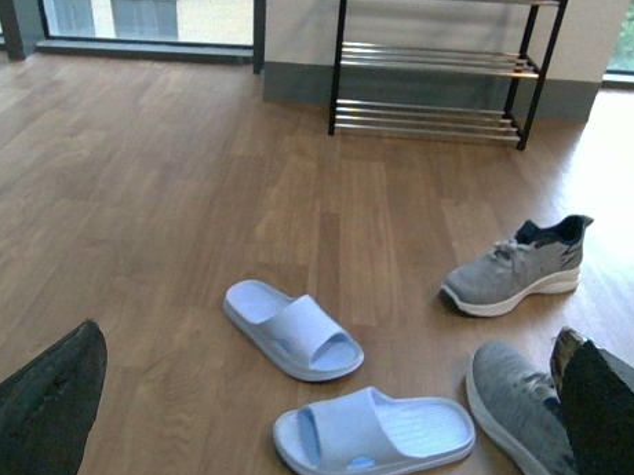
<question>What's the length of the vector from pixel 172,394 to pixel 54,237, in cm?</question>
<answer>45 cm</answer>
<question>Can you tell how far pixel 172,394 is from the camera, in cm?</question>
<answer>71 cm</answer>
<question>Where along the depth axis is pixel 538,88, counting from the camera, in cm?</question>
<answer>140 cm</answer>
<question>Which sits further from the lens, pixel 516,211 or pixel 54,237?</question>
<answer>Pixel 516,211</answer>
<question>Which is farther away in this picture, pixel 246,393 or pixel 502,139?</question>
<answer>Pixel 502,139</answer>
